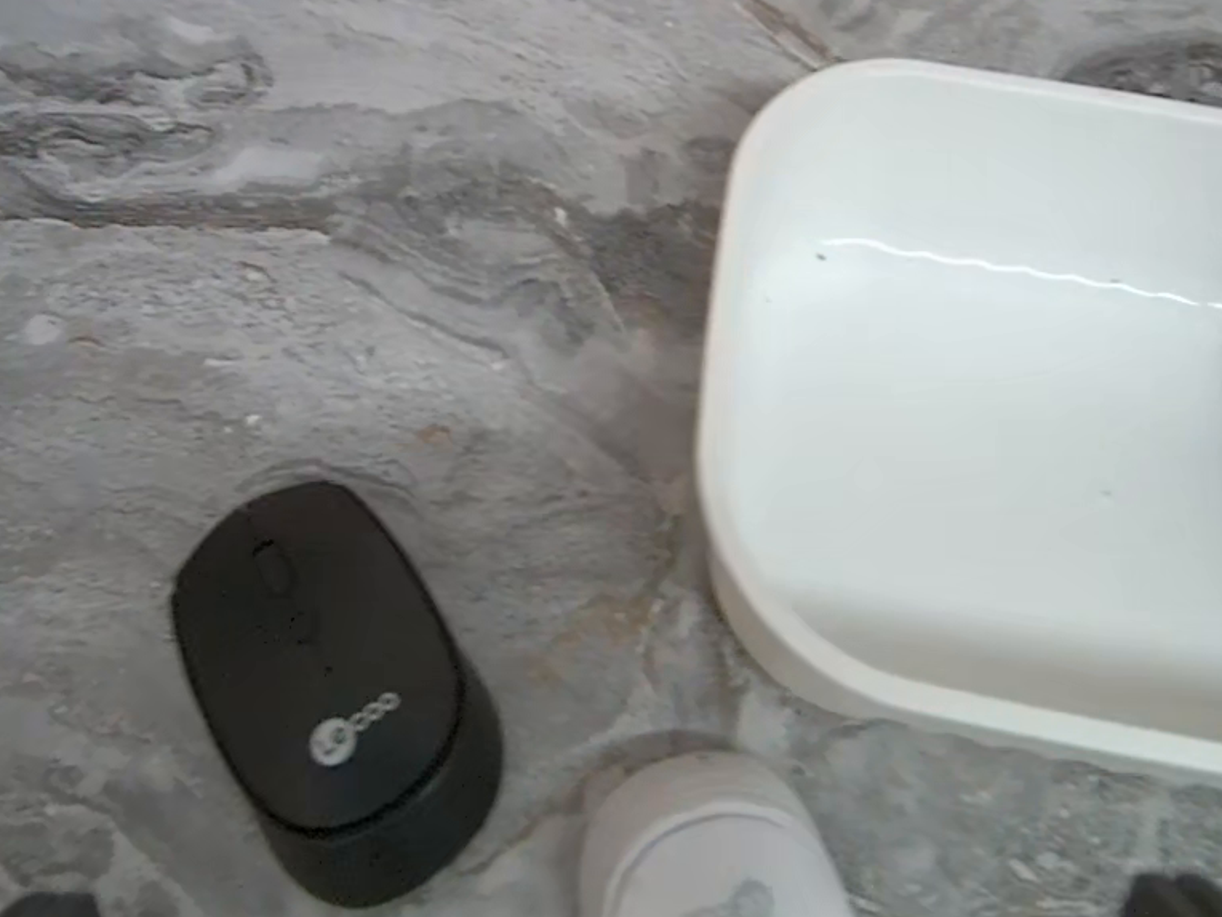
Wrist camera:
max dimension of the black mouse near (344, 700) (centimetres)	9.4
